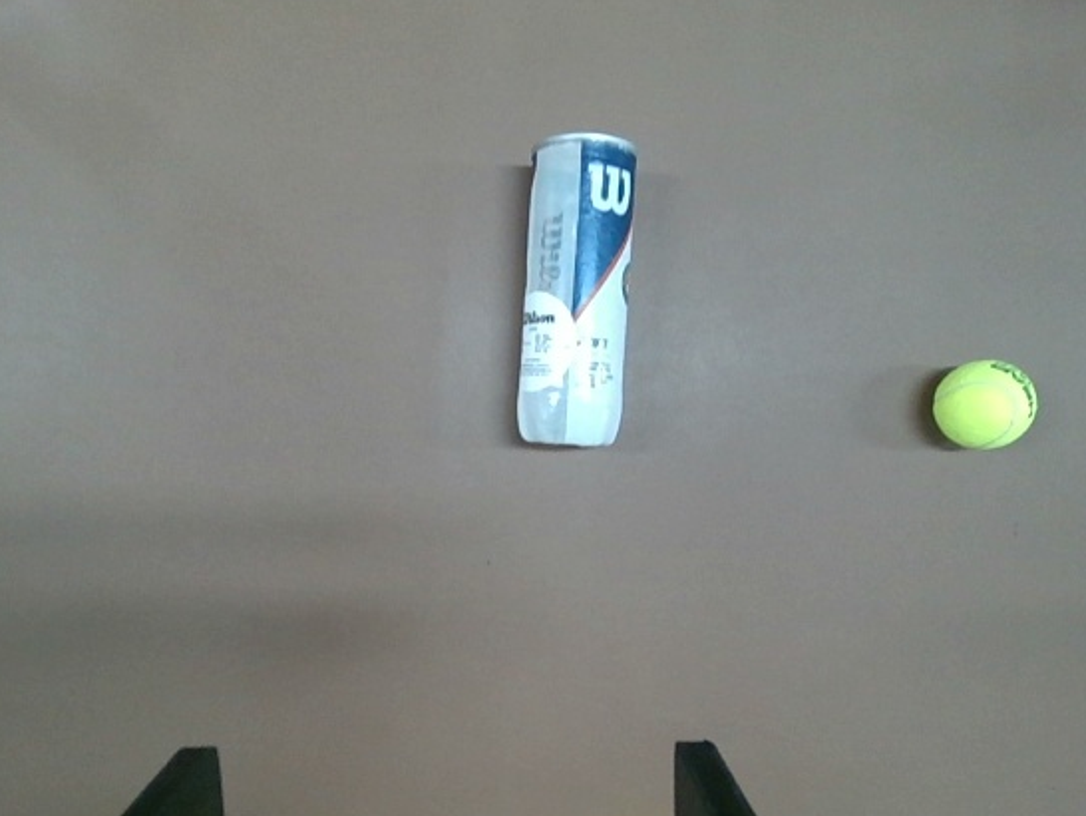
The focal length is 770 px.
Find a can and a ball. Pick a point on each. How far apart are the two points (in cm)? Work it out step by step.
Can: pixel (585, 172), depth: about 51.8 cm
Ball: pixel (983, 403), depth: about 55.9 cm
Gap across the image: about 33.3 cm
Depth gap = 55.9 - 51.8 = 4.1 cm
Distance = sqrt(gap across the image^2 + depth gap^2) = sqrt(33.3^2 + 4.1^2) = 33.6 cm
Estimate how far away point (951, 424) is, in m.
0.58
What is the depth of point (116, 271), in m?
0.57
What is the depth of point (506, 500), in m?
0.60
